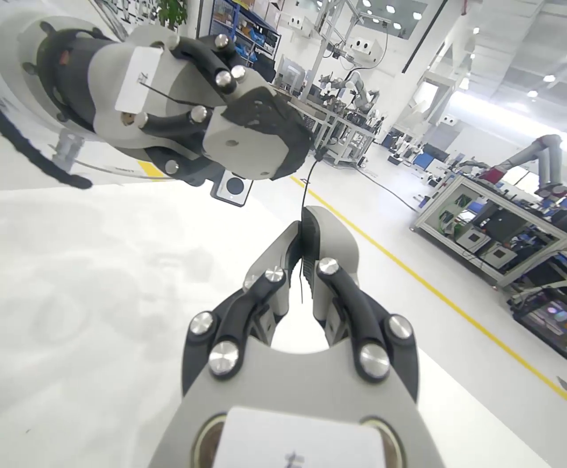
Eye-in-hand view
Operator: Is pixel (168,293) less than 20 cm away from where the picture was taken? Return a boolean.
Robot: false
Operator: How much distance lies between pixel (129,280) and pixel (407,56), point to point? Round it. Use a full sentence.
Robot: The straight-line distance between pixel (129,280) and pixel (407,56) is 679 cm.
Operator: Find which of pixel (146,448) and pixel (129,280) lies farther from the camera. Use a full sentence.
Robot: Comparing how far pixel (146,448) and pixel (129,280) are from the camera, the farther is pixel (129,280).
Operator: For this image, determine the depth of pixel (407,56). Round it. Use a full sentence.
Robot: From where the picture was taken, pixel (407,56) is about 487 cm away.
